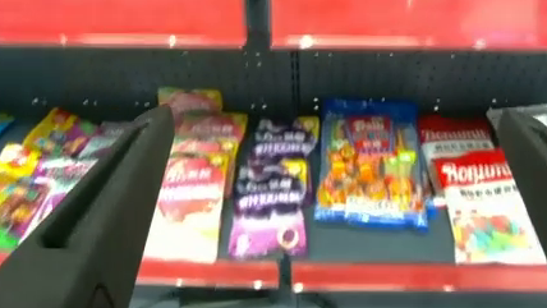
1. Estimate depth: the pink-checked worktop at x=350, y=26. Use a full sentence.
No pink-checked worktop in view, so I can't say.
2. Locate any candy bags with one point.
x=372, y=164
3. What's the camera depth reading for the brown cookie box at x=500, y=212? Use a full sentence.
No brown cookie box in view, so I can't say.
